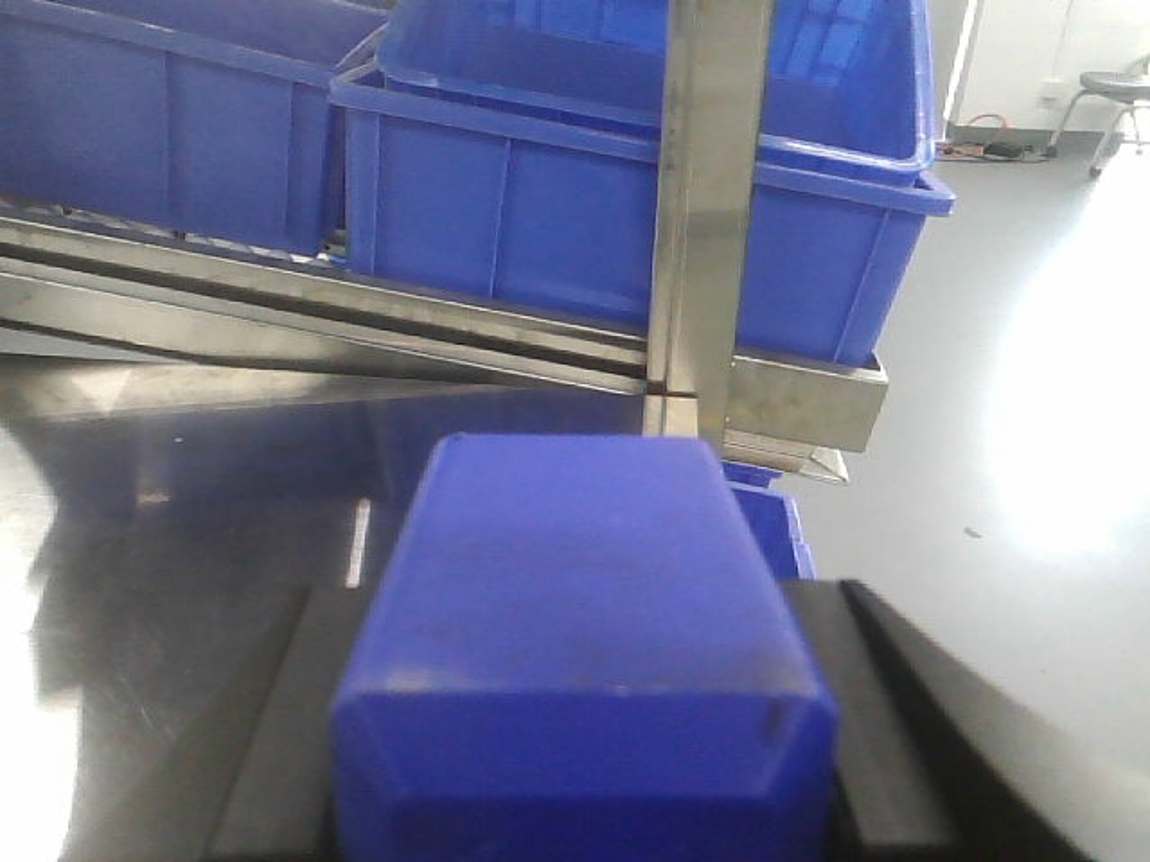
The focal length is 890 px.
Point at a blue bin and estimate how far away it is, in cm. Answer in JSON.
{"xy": [581, 677], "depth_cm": 7.2}
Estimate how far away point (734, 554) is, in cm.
8.9
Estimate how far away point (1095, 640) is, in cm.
152.6
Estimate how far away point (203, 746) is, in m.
0.083
